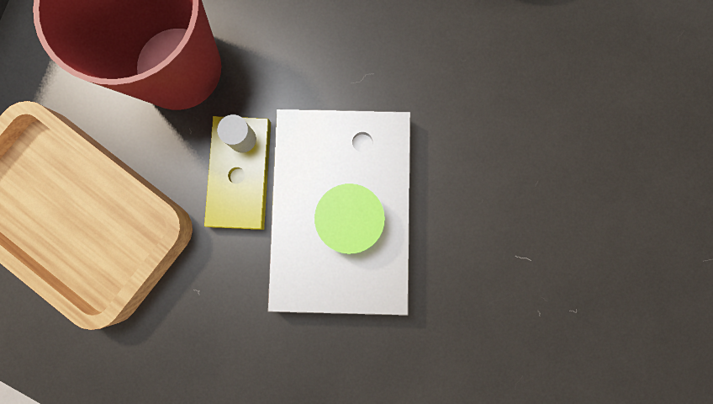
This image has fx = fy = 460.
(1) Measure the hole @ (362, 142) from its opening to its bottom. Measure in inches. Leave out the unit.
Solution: 0.3
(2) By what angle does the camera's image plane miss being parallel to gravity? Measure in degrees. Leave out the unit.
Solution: 84
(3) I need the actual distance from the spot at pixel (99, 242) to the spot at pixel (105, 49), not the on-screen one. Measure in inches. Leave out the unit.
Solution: 5.1
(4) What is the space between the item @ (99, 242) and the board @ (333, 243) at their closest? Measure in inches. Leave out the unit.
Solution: 2.3
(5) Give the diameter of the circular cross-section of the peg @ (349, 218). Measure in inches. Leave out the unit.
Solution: 1.7
